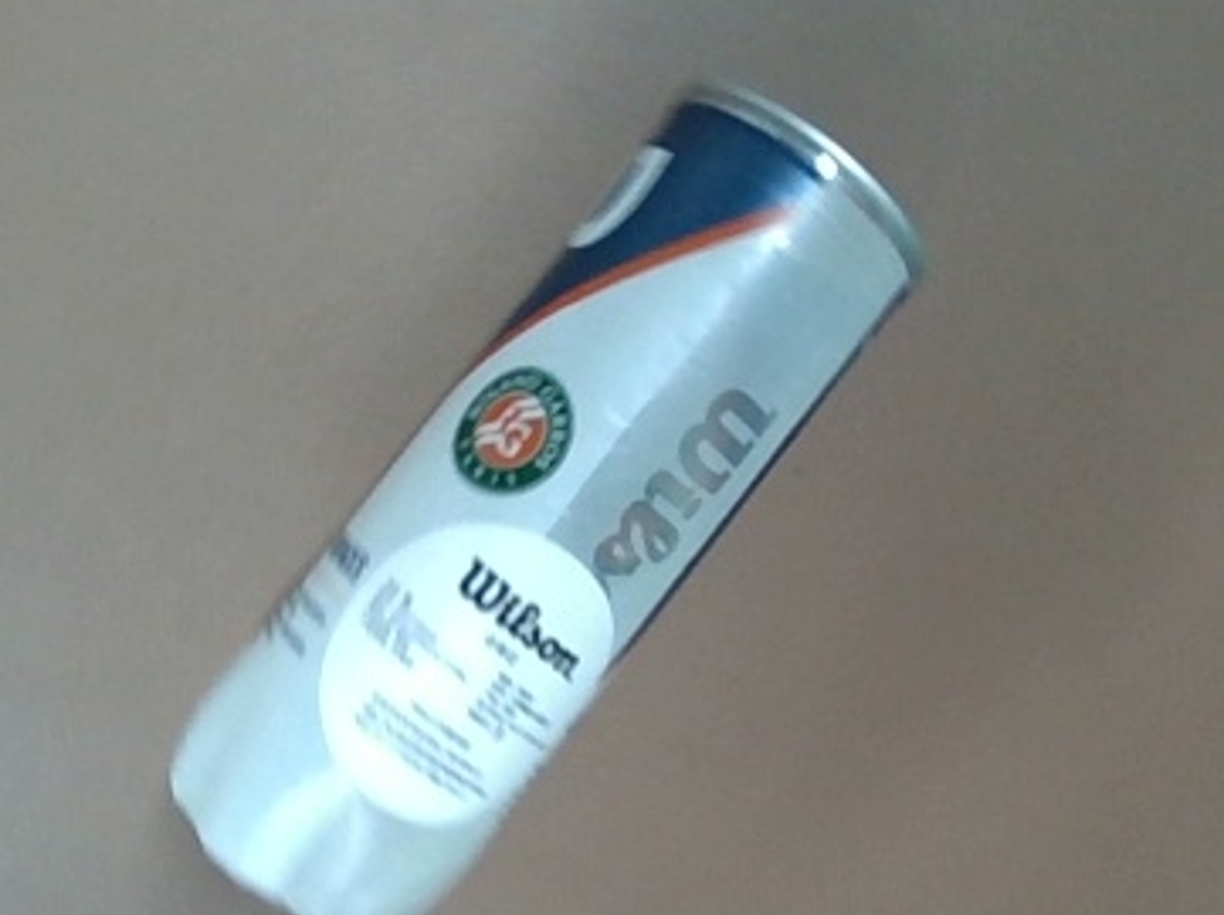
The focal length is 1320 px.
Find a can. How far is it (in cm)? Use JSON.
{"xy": [361, 750], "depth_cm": 29.3}
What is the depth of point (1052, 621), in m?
0.409
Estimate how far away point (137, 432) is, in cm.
34.2
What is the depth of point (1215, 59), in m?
0.390
